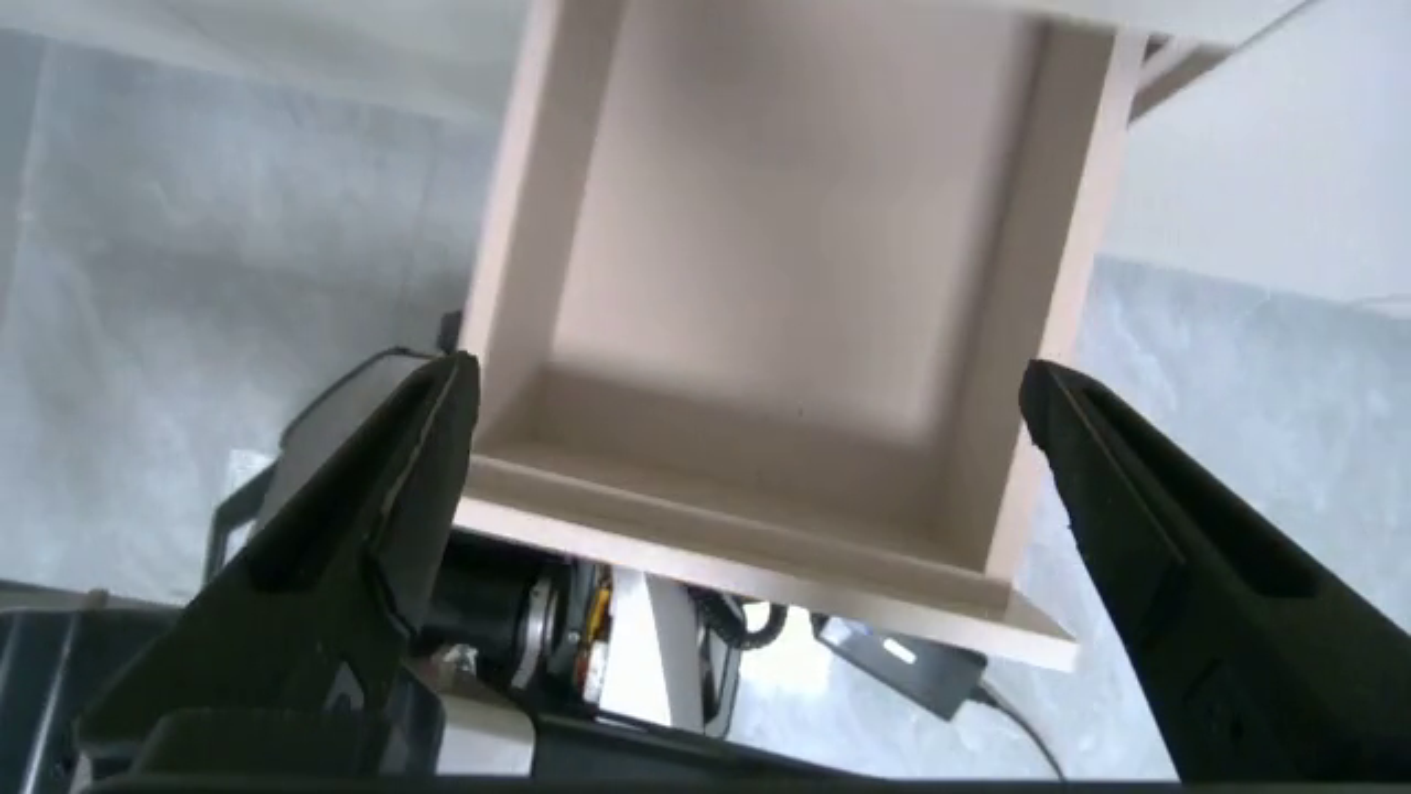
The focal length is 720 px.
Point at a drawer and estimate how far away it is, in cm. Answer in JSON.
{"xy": [805, 175], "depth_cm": 57.8}
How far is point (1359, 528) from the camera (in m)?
0.874
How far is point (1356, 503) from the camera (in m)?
0.872
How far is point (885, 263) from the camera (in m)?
0.576
